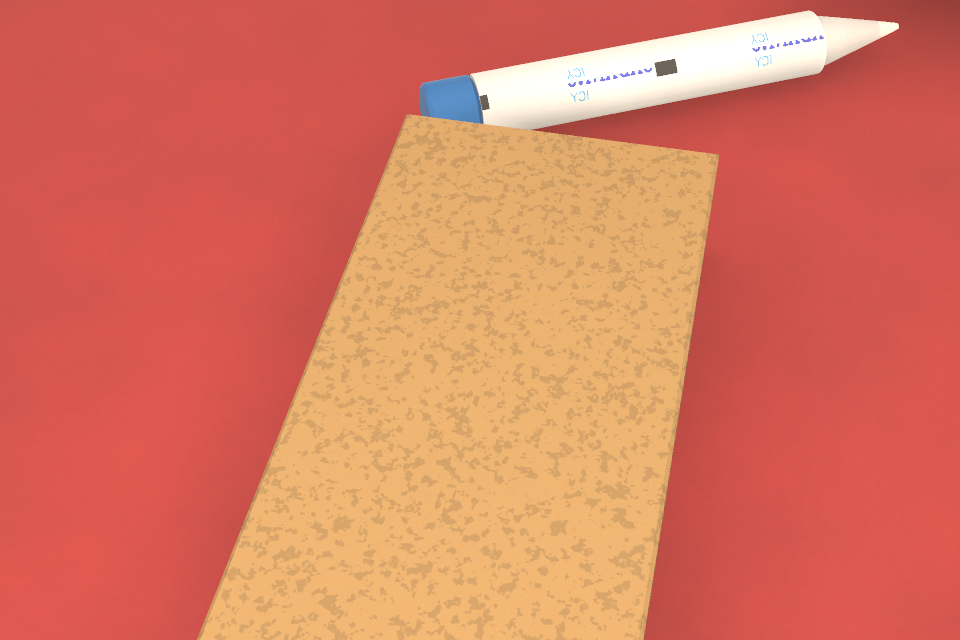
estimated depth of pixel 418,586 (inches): 9.0
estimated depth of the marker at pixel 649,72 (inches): 13.6
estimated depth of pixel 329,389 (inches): 10.1
